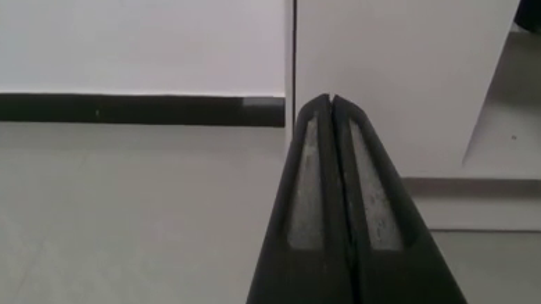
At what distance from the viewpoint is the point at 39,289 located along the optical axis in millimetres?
746

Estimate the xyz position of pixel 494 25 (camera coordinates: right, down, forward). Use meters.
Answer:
(0.262, -0.148, 0.507)

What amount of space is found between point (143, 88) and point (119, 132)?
0.376 ft

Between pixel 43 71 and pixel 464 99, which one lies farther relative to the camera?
pixel 43 71

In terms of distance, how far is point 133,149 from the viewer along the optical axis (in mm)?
949

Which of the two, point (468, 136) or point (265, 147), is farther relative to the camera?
point (265, 147)

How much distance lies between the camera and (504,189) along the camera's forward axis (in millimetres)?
825

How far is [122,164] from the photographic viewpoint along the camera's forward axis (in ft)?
3.025

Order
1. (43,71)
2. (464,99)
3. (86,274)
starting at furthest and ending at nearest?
(43,71) > (86,274) > (464,99)

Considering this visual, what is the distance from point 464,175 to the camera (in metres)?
0.685

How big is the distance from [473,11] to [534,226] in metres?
0.470

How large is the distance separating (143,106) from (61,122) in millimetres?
198

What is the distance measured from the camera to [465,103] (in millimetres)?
589

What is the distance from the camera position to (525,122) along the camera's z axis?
763 millimetres

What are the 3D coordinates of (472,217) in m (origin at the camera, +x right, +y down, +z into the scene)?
(0.361, 0.116, 0.793)

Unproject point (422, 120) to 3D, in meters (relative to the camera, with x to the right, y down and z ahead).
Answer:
(0.209, -0.044, 0.609)

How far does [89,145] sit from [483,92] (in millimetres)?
765

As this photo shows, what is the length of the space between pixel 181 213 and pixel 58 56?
1.309ft

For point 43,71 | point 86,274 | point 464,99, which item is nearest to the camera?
point 464,99

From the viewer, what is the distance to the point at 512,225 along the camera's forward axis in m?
0.781

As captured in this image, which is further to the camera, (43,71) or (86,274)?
(43,71)

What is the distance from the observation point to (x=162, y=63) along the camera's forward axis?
0.901m

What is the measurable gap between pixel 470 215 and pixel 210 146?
52.4 cm
